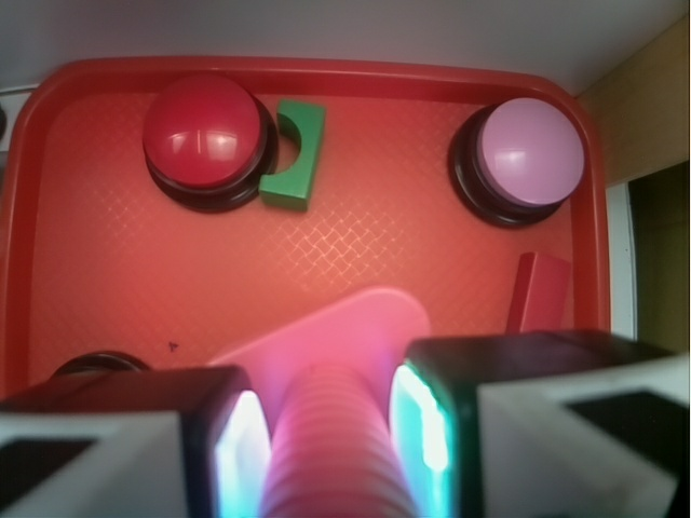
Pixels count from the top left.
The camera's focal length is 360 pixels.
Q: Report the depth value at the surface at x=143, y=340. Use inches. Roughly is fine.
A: 9
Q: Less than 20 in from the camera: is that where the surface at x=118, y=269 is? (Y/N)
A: Y.
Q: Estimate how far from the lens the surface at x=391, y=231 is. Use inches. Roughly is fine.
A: 9
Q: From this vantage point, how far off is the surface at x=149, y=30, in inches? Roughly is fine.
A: 8
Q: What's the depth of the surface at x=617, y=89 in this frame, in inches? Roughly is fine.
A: 9
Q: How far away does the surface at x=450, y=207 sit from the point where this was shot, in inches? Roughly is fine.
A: 10
